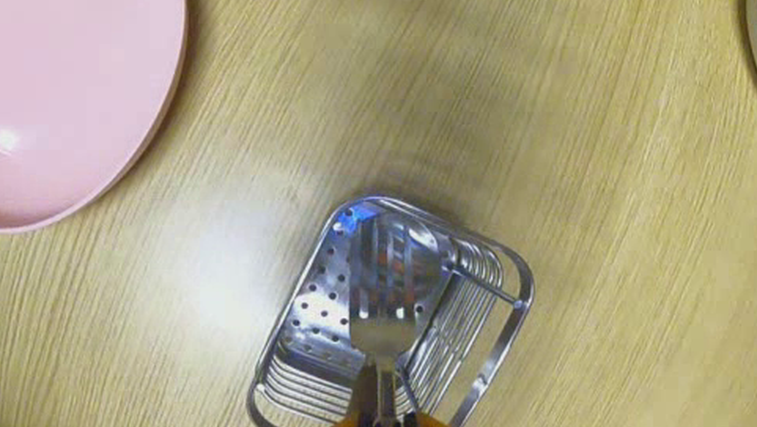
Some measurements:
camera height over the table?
about 26.2 centimetres
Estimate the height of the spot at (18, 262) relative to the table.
about 0.0 centimetres
